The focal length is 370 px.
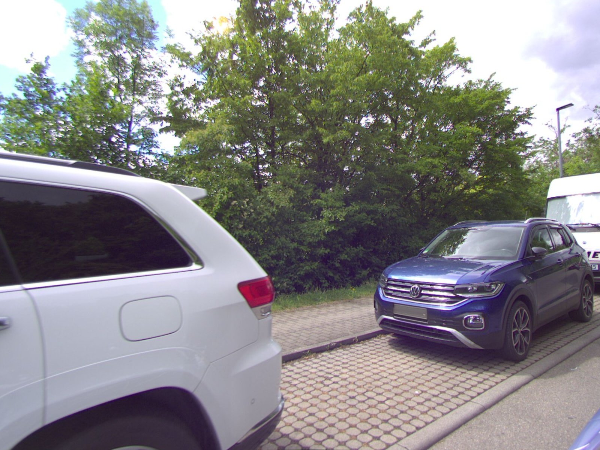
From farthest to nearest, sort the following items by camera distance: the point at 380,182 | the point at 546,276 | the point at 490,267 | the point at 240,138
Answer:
1. the point at 240,138
2. the point at 380,182
3. the point at 546,276
4. the point at 490,267

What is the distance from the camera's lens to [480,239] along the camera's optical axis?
19.5 feet

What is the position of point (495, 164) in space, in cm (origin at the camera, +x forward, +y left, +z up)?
(1363, -736, 219)

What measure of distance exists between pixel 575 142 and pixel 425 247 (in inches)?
1566

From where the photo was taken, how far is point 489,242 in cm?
663

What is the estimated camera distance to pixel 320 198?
9240mm

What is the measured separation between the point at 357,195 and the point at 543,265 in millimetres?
7070

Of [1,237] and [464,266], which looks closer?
[1,237]

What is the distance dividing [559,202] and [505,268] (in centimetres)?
632

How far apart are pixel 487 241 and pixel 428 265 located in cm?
212

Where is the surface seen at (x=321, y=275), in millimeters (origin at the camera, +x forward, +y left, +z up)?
(9317, -564, -1212)

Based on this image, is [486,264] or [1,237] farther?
[486,264]

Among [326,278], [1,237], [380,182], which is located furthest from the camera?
[380,182]

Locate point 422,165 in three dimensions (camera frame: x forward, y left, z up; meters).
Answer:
(10.03, -3.37, 1.56)

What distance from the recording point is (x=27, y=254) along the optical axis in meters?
1.31

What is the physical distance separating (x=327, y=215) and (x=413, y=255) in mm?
3819

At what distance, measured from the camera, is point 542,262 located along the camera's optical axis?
4.50 metres

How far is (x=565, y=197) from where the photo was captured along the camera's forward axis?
8.64m

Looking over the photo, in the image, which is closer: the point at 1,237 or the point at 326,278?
the point at 1,237

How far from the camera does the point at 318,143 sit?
10.8 meters

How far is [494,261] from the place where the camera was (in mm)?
4205

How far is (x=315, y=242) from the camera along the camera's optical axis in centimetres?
886

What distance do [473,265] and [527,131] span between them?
12817 mm
